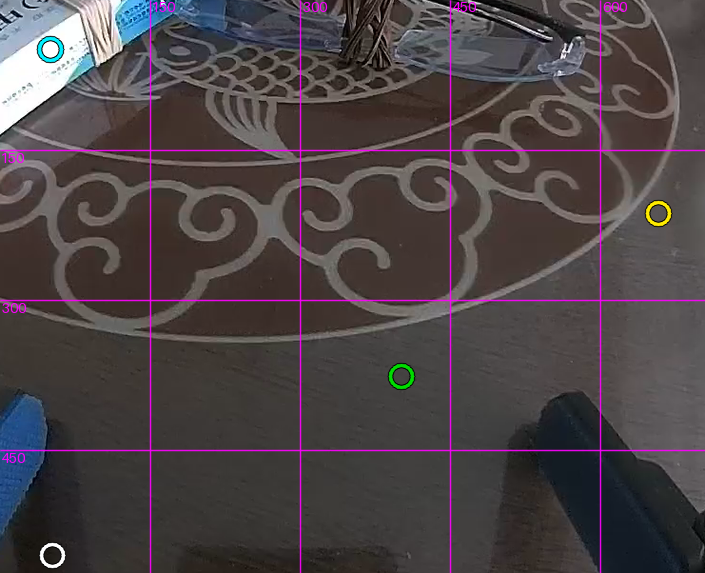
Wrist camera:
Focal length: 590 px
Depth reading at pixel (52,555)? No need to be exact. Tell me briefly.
Pixel (52,555) sits about 10 centimeters away.
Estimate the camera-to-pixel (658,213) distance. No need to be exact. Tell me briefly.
Its depth is about 16 centimeters.
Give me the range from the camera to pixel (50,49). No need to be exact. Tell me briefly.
The camera is 15 centimeters from pixel (50,49).
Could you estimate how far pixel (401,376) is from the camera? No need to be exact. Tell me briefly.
Around 13 centimeters.
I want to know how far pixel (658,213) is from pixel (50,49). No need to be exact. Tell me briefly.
About 19 centimeters apart.
